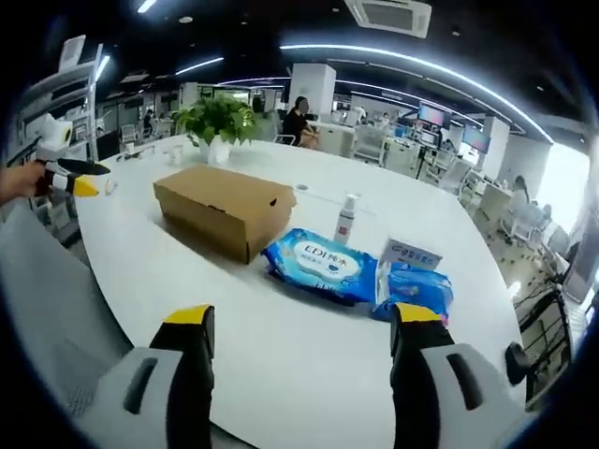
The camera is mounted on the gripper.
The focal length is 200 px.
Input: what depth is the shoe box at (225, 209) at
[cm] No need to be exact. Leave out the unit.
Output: 31
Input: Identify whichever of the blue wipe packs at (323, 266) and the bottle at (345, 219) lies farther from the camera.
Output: bottle
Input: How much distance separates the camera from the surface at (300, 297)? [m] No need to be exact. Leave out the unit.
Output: 0.28
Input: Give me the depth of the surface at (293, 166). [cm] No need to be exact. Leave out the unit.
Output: 83
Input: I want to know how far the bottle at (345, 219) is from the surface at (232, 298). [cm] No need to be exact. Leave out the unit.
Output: 23
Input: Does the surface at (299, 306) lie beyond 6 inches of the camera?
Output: Yes.
